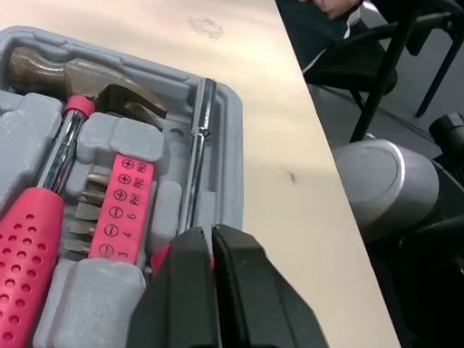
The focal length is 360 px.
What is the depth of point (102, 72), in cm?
16.0
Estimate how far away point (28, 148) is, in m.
0.127
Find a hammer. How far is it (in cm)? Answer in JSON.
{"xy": [111, 89], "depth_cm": 16.0}
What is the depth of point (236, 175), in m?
0.141
